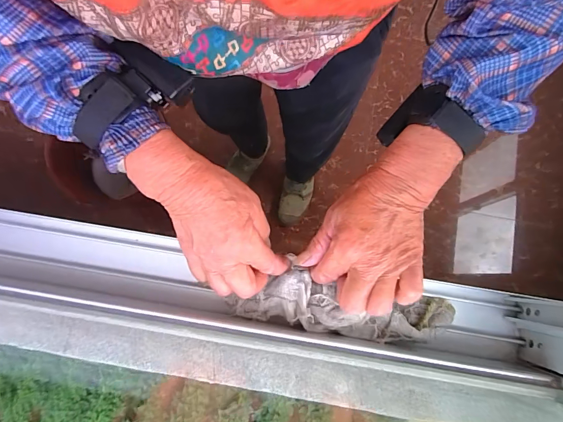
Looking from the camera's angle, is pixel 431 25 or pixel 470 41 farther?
pixel 431 25

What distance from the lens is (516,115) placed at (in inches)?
10.43

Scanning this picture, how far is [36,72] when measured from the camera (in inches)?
10.35

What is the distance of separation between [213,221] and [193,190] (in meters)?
0.03

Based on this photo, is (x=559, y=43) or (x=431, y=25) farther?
(x=431, y=25)

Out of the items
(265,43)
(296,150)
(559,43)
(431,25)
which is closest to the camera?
(559,43)

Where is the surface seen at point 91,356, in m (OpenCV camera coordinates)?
(-0.207, 0.158, 0.392)

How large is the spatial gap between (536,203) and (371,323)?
113.2 centimetres

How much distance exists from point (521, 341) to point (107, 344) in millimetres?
449

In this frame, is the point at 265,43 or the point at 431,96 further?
the point at 265,43

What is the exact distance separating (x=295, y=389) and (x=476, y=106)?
1.070 feet

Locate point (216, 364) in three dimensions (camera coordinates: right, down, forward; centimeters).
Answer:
(-7.0, 16.7, 38.6)

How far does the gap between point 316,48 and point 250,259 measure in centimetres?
22.3

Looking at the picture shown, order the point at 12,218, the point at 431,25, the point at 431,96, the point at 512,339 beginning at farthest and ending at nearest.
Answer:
the point at 431,25, the point at 12,218, the point at 512,339, the point at 431,96

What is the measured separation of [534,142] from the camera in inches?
47.41

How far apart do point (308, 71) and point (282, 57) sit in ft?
0.41

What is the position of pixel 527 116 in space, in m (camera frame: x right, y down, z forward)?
(0.193, -0.074, 0.269)

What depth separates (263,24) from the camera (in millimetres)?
258

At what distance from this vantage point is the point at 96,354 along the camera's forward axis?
393 mm

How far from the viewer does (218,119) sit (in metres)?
0.69

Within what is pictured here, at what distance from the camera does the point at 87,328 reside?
15.65 inches

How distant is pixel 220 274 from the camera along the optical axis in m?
0.33

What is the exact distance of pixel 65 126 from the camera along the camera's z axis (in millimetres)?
283
